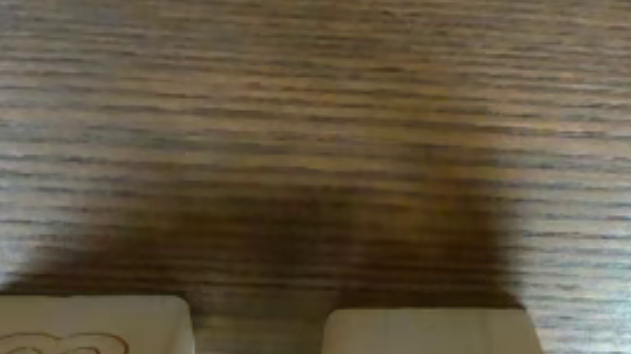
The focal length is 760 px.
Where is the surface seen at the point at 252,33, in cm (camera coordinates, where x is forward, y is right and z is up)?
(9.7, -0.7, 1.8)

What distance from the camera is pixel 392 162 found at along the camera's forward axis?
10.2 cm

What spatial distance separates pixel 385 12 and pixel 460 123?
1.7 cm

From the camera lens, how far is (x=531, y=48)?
0.311 ft

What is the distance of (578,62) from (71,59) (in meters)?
0.064

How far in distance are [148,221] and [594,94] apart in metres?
0.062

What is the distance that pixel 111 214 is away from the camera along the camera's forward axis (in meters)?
0.108

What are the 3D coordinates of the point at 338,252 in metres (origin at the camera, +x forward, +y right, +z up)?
(0.108, 0.004, -0.011)

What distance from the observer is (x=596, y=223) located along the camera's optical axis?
0.338 feet

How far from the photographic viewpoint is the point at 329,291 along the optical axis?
0.361 ft

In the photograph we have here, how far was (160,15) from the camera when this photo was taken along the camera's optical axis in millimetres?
97

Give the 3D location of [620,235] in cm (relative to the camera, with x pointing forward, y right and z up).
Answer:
(10.3, 4.3, -0.8)

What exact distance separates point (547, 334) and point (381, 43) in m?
0.050

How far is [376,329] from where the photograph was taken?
104 mm

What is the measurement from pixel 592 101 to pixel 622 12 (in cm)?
1.2

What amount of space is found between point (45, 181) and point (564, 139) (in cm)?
7.0

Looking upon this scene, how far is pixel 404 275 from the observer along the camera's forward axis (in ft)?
0.355

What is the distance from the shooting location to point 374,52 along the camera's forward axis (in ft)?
0.317
